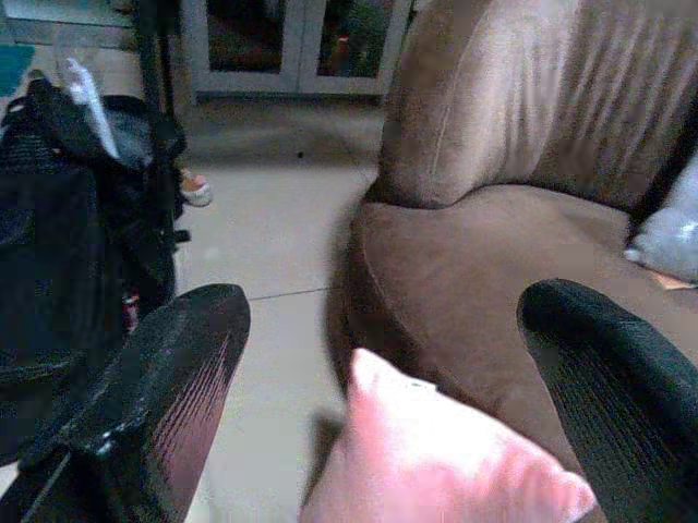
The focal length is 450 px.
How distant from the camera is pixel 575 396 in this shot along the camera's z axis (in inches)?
3.19

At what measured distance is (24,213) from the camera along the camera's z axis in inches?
29.60

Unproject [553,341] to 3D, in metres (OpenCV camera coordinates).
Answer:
(0.041, 0.016, 0.089)

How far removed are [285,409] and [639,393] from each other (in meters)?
0.82

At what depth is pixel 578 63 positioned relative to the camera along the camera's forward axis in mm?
719

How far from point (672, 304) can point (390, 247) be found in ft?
1.32

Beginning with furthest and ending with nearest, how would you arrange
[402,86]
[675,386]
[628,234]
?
[628,234], [402,86], [675,386]

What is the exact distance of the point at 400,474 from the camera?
1.573 ft

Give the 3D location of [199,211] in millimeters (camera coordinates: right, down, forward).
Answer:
(-400, -129, 1139)

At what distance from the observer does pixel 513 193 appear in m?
0.80

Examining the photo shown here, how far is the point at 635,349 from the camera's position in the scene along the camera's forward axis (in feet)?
0.23

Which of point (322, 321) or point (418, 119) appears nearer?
point (418, 119)

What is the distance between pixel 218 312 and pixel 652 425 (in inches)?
2.86

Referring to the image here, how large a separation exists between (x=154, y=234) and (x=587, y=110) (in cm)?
86.0

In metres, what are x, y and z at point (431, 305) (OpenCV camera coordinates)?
(0.101, 0.057, 0.571)

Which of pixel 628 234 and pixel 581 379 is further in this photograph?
pixel 628 234

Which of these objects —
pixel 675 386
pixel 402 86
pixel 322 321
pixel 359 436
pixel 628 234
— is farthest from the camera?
pixel 322 321

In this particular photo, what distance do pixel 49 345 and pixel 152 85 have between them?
0.46 m

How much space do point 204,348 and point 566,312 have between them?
0.223 ft

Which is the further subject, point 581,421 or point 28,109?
point 28,109

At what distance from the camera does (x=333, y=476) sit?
56.3cm

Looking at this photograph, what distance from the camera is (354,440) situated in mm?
518

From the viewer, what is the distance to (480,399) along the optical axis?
20.44 inches
